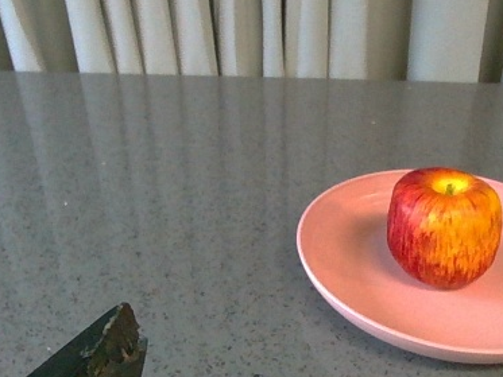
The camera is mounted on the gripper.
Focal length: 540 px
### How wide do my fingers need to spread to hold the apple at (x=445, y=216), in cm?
Around 6.6 centimetres

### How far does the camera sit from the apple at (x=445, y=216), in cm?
Around 30.6 centimetres

